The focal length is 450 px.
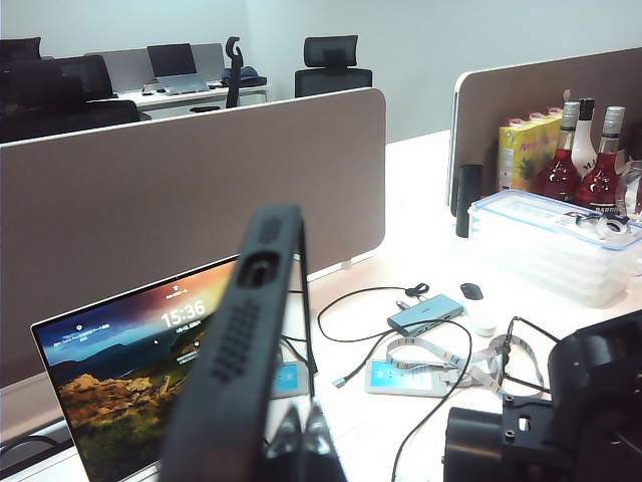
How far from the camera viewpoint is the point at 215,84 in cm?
424.9

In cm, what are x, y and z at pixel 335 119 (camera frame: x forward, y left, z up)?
(79.3, -1.1, 21.3)

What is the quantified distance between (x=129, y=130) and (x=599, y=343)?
58.6cm

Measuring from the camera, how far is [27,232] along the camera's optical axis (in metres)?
0.583

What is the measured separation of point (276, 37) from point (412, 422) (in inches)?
171.02

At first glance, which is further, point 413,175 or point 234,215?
point 413,175

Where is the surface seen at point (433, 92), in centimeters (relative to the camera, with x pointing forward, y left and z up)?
(283.5, -64.8, 92.6)

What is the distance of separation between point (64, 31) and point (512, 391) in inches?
191.11

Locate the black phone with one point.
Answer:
[236,351]

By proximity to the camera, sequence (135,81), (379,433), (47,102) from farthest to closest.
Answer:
1. (135,81)
2. (47,102)
3. (379,433)

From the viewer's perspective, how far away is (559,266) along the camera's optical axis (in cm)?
78.4

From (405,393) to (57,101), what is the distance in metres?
1.782

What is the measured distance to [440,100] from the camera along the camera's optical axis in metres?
2.804

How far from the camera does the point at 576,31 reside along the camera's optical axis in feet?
6.726

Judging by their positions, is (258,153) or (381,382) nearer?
(381,382)

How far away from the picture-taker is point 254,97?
461.8cm

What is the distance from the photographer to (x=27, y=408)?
24.18 inches

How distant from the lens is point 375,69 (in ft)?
10.558
